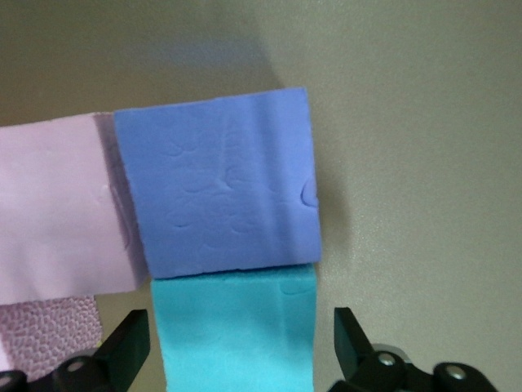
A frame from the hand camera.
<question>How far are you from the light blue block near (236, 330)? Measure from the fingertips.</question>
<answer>Roughly 5.6 cm.</answer>
